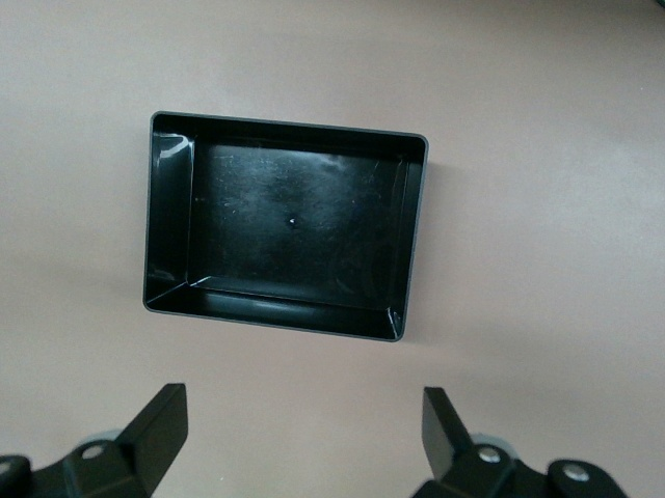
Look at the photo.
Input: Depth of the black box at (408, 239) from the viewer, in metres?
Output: 0.524
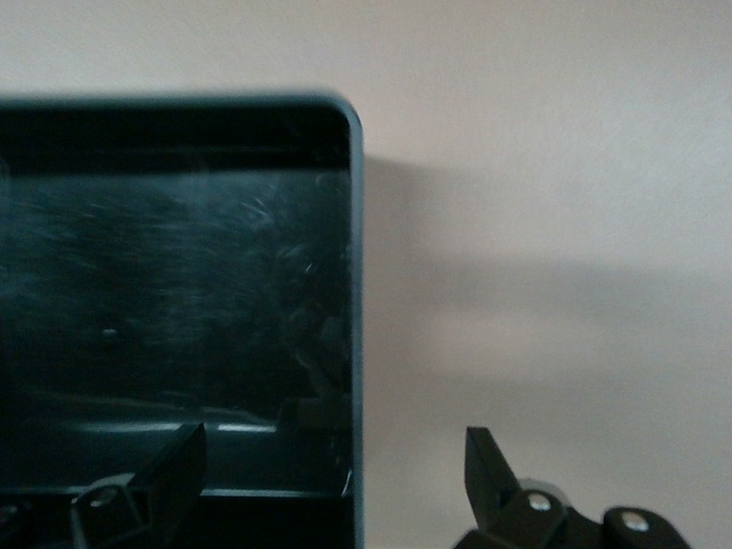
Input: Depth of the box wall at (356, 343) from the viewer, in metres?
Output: 0.203
